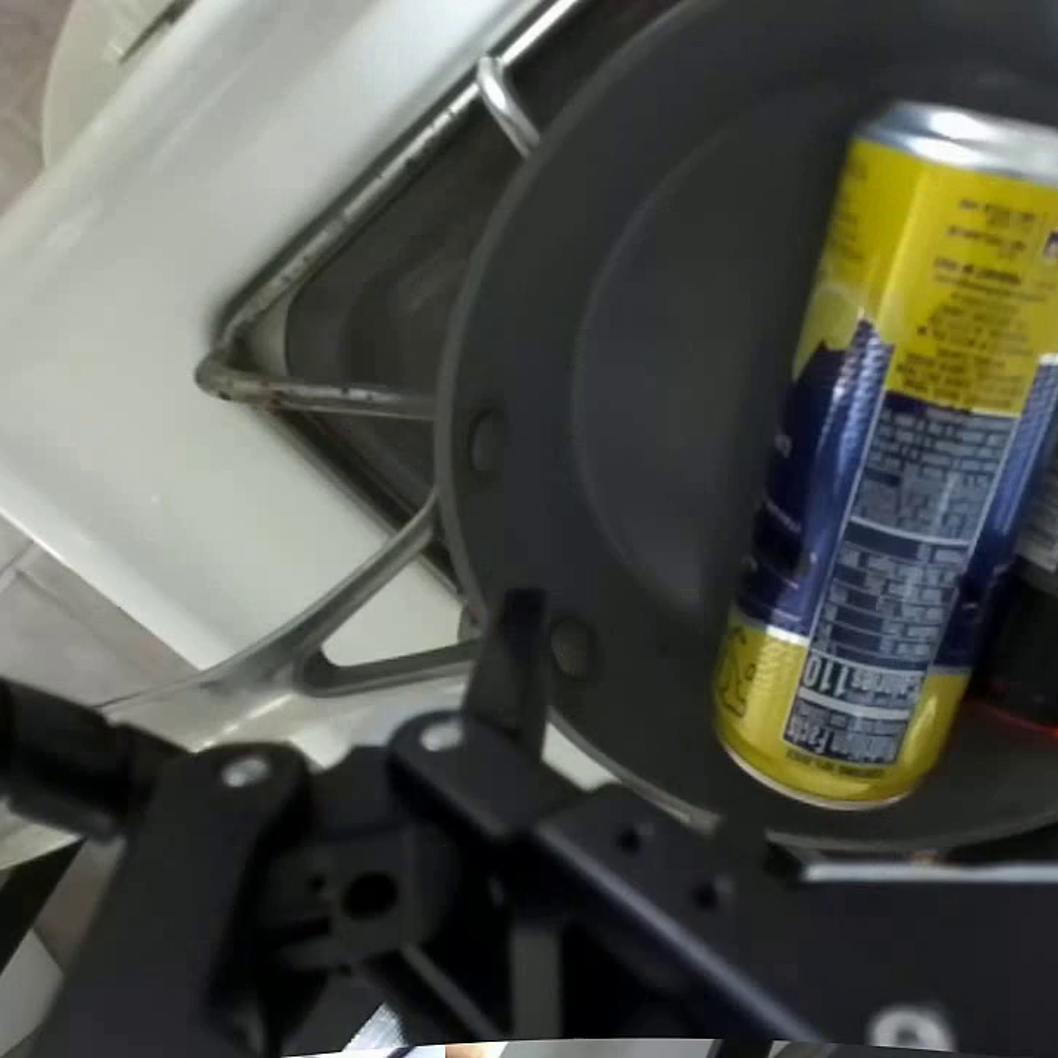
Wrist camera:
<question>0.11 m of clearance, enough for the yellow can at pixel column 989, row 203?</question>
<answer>Yes</answer>
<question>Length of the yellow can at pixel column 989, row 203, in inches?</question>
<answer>around 6.0 in</answer>
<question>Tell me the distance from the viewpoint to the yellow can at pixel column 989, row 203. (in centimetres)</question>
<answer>Roughly 20.4 cm from the viewpoint.</answer>
